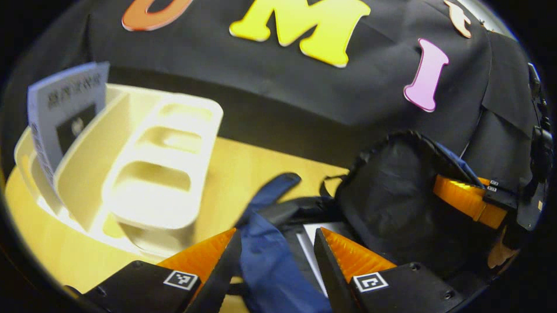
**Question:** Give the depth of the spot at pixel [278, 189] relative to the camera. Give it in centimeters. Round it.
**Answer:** About 43 cm from the camera.

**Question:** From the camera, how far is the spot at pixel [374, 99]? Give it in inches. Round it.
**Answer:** Maybe 19 in.

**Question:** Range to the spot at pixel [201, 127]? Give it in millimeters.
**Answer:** It's roughly 250 mm from the lens.

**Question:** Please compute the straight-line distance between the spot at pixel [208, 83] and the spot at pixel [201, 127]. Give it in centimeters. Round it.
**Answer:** Around 27 cm.

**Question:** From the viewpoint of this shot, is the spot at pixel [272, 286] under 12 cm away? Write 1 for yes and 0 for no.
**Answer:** 0

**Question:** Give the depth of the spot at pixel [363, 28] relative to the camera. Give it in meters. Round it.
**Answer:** That's 0.37 m.

